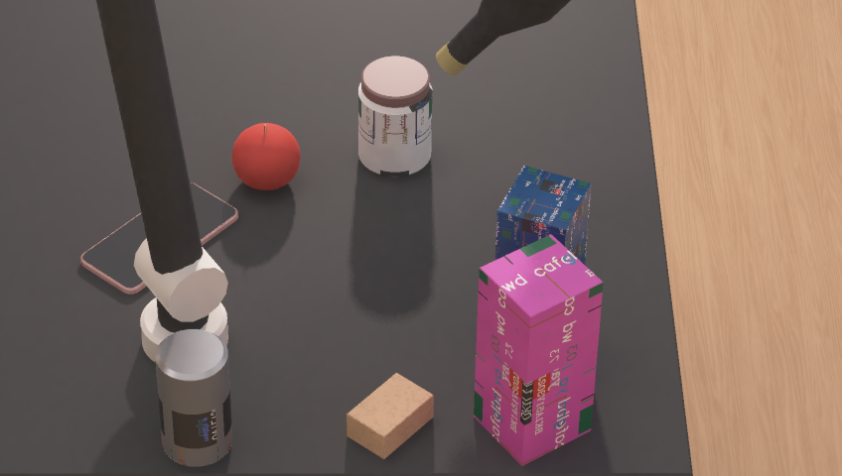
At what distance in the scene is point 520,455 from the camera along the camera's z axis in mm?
2419

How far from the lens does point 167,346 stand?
236.4cm

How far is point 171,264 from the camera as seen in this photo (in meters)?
2.44

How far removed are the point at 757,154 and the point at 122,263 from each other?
1676 mm

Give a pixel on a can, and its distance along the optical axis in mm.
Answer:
(194,397), 2353 mm

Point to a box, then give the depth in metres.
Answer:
(536, 348), 2.329 metres

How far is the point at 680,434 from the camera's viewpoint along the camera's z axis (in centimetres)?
245.9

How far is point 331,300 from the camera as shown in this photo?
8.491 ft

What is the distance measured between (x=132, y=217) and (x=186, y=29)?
12.51 inches

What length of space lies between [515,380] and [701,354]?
4.603ft

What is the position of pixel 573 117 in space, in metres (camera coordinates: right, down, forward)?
(0.164, -0.130, 2.804)

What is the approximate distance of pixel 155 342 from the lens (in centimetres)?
249.6

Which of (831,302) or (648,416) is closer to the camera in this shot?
(648,416)

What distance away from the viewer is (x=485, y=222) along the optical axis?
2.68 meters

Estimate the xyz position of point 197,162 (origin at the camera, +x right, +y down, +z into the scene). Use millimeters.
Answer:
(-236, -80, 2742)

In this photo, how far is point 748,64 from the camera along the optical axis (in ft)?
13.87

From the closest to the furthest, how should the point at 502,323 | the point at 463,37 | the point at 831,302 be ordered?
1. the point at 502,323
2. the point at 463,37
3. the point at 831,302

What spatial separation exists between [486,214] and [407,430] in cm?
32.9
